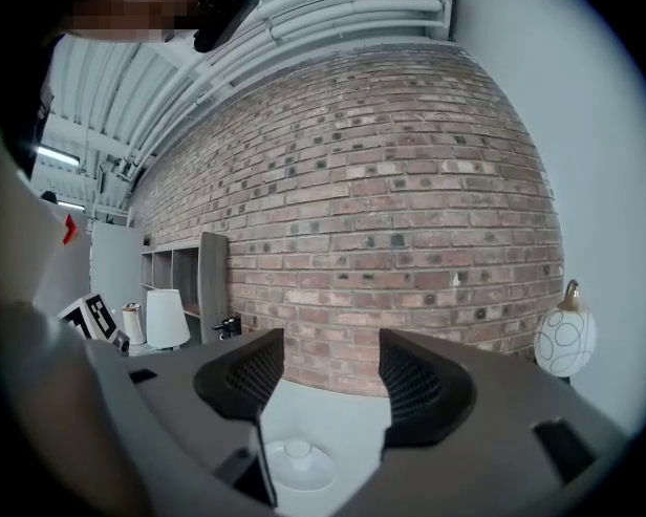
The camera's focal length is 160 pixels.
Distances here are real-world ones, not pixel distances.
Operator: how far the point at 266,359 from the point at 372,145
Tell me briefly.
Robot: ~62.8 cm
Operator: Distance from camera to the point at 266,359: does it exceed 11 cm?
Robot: No
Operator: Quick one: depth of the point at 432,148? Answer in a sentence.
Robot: I'd estimate 39.9 cm.
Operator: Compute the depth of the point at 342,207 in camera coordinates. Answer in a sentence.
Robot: That's 49.1 cm.
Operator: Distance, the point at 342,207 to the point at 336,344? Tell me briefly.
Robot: Close to 44.6 cm.
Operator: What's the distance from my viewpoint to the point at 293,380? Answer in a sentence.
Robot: I'd estimate 52.1 cm.
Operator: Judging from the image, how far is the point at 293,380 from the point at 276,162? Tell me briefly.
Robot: About 87.6 cm.
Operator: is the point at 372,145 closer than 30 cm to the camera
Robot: No
